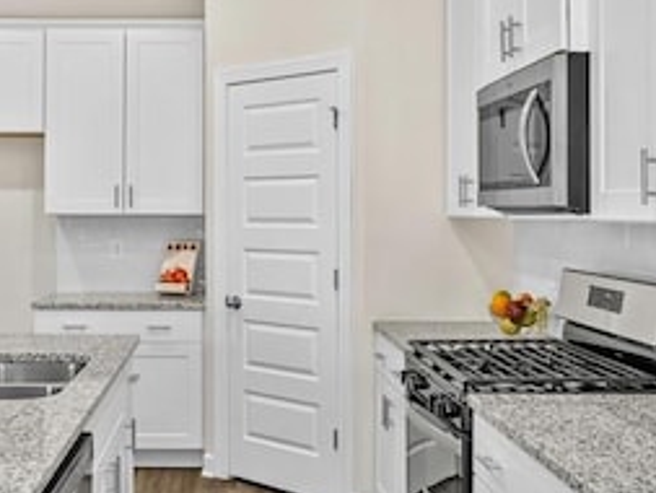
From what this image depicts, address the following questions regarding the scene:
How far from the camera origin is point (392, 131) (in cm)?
429

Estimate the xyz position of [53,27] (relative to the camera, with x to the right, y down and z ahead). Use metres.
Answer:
(-1.51, -1.20, 5.17)

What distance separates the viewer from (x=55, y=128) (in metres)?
5.19

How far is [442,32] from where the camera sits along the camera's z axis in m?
4.31

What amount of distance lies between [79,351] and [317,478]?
165 cm

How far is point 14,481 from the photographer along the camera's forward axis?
1.71 m

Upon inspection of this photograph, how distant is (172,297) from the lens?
5235 mm

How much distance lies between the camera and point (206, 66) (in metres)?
4.86

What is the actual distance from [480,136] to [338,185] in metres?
1.26

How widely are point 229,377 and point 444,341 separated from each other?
1650mm

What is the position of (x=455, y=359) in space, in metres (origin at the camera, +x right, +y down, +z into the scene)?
(0.37, 0.33, 2.98)

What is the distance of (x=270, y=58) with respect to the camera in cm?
459

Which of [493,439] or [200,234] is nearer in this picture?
[493,439]

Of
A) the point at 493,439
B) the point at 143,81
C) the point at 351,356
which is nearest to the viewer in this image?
the point at 493,439

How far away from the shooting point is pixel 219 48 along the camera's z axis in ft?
15.7

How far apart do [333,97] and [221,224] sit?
2.92 feet

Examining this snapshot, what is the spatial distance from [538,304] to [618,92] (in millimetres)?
1407

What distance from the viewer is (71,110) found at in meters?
5.19

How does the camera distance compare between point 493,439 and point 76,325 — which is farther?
point 76,325

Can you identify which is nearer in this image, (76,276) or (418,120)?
(418,120)

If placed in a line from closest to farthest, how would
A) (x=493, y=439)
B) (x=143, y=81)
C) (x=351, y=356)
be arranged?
(x=493, y=439) < (x=351, y=356) < (x=143, y=81)

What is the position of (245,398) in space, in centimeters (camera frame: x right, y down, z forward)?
(-41, 74, 478)

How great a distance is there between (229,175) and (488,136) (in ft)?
6.39
